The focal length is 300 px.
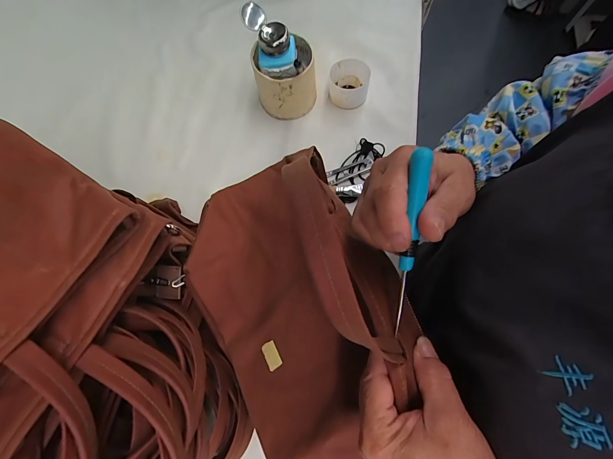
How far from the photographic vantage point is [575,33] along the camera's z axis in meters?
1.386

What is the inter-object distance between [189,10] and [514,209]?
0.646m

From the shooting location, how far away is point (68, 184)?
237 millimetres

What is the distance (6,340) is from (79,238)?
75 mm

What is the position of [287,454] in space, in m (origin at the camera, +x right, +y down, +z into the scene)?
(-0.016, 0.195, 0.261)

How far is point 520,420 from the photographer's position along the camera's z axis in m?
0.156

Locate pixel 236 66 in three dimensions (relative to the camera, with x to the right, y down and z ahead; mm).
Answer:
(-110, -258, 476)

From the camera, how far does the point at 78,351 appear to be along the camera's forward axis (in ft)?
0.699

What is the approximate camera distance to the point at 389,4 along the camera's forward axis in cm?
53.3

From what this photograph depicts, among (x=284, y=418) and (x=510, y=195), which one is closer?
(x=510, y=195)

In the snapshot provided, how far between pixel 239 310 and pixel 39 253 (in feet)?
0.574

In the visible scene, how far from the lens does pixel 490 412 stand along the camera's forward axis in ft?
0.561

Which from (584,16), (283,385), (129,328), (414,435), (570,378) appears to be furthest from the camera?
(584,16)

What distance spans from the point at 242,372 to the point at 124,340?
0.397ft

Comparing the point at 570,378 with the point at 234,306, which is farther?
the point at 234,306

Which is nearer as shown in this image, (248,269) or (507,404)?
(507,404)

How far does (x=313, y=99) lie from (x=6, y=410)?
1.516ft

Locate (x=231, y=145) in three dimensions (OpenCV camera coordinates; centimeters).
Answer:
(-11.3, -12.7, 45.7)

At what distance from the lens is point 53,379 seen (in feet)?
0.635

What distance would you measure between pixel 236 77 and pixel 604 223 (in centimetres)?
47.4

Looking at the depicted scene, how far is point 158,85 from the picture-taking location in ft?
1.619

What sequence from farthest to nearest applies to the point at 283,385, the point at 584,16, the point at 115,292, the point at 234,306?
the point at 584,16, the point at 234,306, the point at 283,385, the point at 115,292

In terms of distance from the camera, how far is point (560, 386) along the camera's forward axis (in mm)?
147
